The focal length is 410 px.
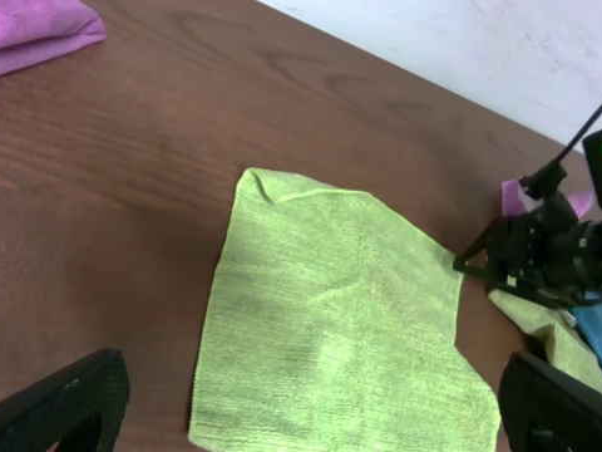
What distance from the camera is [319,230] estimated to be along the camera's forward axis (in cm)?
41.9

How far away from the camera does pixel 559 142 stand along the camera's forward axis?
2.813 ft

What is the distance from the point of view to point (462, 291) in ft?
1.594

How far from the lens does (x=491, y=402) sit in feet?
1.409

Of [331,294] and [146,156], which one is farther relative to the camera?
[331,294]

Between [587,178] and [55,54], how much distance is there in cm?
94.9

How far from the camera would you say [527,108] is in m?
0.775

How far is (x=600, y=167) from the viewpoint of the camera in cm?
31.3

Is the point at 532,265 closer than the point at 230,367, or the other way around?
the point at 230,367

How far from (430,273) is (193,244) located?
277 mm

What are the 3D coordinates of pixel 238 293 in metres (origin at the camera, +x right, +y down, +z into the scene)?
(-0.052, 0.057, 0.346)

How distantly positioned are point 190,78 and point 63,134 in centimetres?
14.5

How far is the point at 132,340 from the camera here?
0.951 ft

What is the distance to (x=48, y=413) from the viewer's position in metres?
0.070

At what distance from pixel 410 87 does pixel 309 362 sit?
1.570 ft

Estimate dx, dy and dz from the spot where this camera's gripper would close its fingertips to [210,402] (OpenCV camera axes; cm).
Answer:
(-6.7, 9.4, 20.1)

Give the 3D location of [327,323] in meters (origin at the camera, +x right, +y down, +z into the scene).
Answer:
(0.025, 0.090, 0.376)

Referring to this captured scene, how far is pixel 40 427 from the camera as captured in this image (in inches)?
2.68

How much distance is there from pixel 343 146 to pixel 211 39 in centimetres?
19.5

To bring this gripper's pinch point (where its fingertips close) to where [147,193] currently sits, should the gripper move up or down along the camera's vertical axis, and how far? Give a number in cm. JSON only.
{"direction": "up", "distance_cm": 6.1}

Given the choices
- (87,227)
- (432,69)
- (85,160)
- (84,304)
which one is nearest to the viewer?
(84,304)

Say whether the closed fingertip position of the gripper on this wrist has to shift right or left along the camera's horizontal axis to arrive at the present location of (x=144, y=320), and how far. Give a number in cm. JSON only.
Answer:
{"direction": "left", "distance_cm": 11.6}

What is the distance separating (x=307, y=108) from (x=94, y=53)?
23.2cm

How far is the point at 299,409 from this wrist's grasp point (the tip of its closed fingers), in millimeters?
258

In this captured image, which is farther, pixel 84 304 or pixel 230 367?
pixel 230 367

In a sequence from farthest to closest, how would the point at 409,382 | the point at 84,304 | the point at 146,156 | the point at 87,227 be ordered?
the point at 409,382 → the point at 146,156 → the point at 87,227 → the point at 84,304

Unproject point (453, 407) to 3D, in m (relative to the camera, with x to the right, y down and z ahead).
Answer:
(0.153, 0.182, 0.402)
